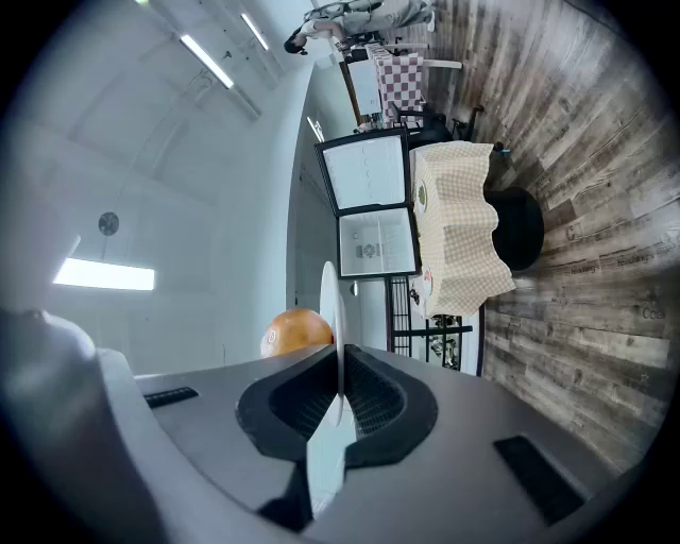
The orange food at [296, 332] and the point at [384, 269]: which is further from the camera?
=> the point at [384, 269]
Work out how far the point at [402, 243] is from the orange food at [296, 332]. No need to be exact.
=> 1.1 m
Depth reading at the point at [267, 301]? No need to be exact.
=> 2.0 m
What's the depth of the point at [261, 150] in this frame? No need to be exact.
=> 2.4 m
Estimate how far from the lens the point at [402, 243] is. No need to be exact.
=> 1.1 m
